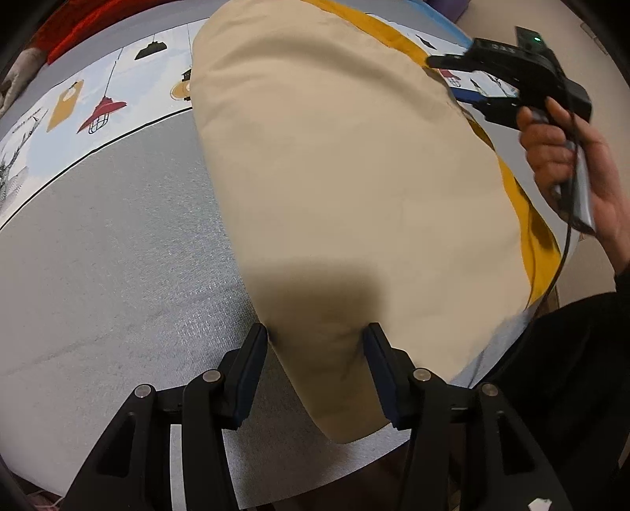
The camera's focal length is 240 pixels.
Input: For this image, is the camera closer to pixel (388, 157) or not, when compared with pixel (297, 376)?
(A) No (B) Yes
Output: A
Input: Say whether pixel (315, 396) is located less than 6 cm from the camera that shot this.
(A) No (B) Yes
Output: A
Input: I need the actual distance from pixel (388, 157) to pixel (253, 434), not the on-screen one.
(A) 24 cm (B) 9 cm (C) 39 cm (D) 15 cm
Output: A
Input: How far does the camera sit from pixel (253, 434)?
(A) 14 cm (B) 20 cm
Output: A
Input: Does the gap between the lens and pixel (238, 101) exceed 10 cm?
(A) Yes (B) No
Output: A
